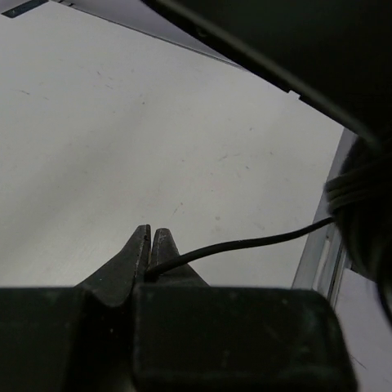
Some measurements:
The camera depth at the dark earcup at (389, 237) is seven centimetres.
The real-world distance between the point at (7, 105) and the dark earcup at (389, 237) is approximately fifty-three centimetres.
Ranking the point at (223, 158) and the point at (381, 100) by depth, the farther comes out as the point at (223, 158).
Measured from the camera, the point at (243, 241) is thirty-eight centimetres away.
The distance from the camera to the point at (7, 105) comes out to forty-six centimetres.
The point at (168, 186) lies at roughly forty-two centimetres from the camera.
The camera depth at the point at (289, 174) is forty-six centimetres.
